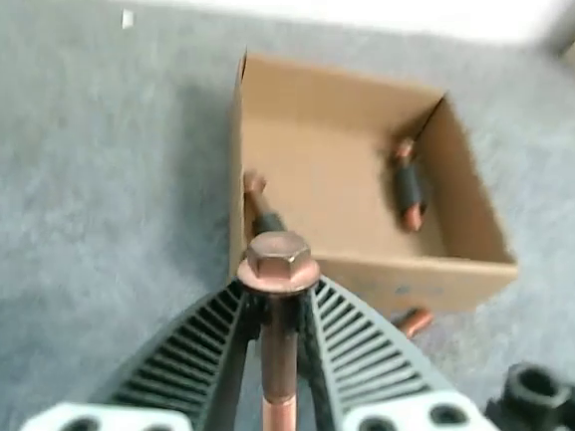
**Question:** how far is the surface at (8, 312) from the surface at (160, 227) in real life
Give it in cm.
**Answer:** It's about 8.5 cm.

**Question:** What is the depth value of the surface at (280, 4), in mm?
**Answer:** The camera is 421 mm from the surface at (280, 4).

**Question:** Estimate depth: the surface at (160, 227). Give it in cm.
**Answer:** It's about 26.5 cm away.

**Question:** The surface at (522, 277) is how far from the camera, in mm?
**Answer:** I'd estimate 314 mm.

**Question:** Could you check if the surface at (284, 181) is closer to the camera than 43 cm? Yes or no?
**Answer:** Yes.

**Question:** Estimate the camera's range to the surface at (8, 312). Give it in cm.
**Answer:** Maybe 21.7 cm.

